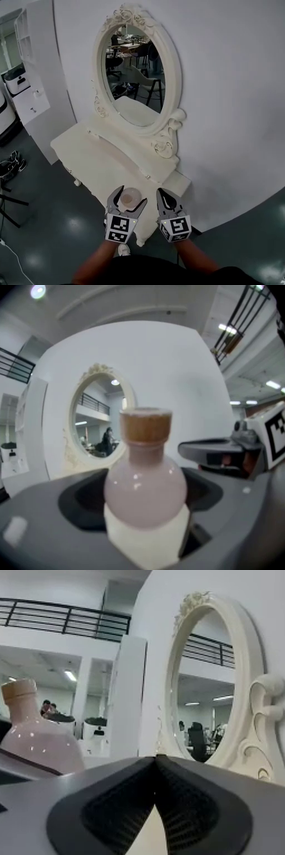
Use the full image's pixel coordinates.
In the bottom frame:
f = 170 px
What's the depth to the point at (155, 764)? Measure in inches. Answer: 4.4in
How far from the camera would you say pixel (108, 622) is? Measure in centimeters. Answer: 347.7cm
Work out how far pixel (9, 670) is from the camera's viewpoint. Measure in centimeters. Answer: 471.6cm
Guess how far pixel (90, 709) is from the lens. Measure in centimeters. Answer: 469.6cm
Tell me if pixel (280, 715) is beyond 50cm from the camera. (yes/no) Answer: no
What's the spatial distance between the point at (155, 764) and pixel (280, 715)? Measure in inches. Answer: 11.7in
